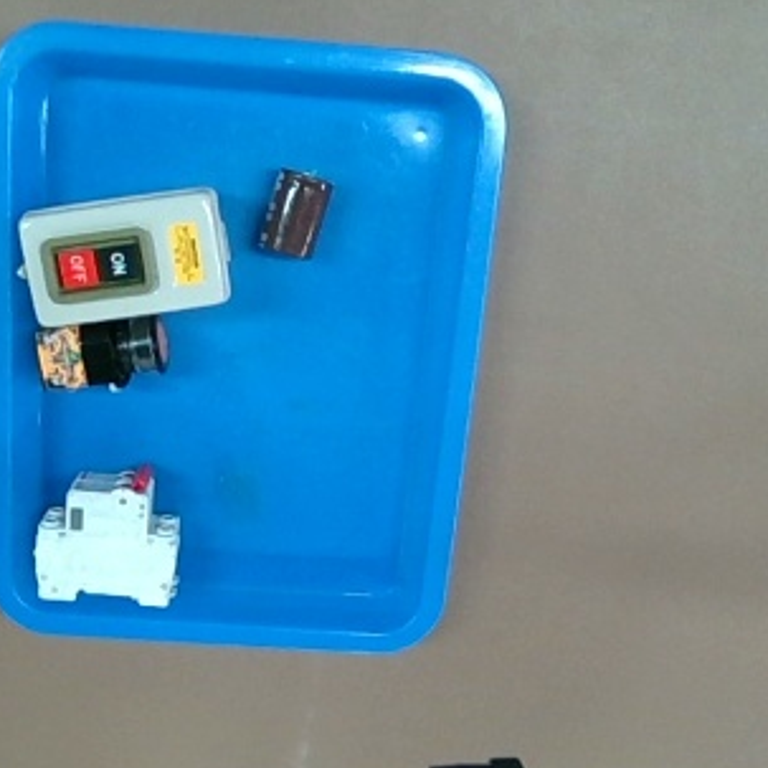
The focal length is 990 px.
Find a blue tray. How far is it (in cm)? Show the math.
Location: (302, 427)
Endpoints: (207, 643), (251, 39)
Span in pixels = √((251 − 207)² + (643 − 39)²) = 606 px
Real span ≈ 33.0 cm
Depth = focal length × real span ÷ span in pixels = 990 × 33.0 ÷ 606 = 53.9 cm
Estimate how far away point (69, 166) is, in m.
0.524
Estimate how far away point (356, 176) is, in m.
0.529
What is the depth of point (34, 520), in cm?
56.5
